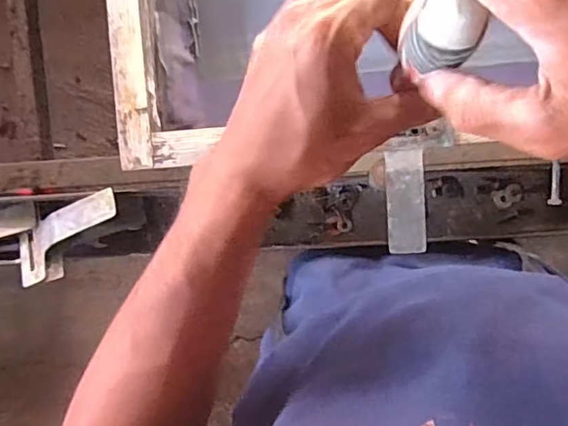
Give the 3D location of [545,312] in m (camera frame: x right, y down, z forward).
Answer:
(0.159, 0.061, 0.333)

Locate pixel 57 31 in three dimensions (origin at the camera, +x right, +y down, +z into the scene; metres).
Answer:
(-0.536, -0.430, 1.304)

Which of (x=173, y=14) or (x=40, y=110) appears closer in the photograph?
(x=173, y=14)

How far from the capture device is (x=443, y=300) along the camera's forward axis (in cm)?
34.6

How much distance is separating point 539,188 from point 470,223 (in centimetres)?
6.8

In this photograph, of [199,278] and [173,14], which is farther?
[173,14]

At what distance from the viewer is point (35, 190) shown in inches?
45.83

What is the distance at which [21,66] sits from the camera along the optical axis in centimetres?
121.4

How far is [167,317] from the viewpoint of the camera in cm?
29.3

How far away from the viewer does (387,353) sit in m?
0.318

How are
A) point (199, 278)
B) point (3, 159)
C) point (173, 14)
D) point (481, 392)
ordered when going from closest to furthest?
1. point (481, 392)
2. point (199, 278)
3. point (173, 14)
4. point (3, 159)

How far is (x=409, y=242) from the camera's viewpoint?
0.453 metres

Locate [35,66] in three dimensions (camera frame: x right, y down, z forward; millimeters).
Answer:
(-567, -335, 1257)

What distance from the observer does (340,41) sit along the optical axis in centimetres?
25.1

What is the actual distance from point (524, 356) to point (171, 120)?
0.358 m

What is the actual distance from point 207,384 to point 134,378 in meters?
0.048

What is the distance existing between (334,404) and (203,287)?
0.094m

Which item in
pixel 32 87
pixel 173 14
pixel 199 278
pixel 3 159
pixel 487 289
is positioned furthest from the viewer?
pixel 3 159

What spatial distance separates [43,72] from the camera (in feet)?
4.212

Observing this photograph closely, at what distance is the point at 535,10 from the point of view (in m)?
0.187

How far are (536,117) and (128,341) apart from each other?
0.756ft

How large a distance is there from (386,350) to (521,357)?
0.241 feet

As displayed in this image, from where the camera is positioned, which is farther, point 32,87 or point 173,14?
point 32,87
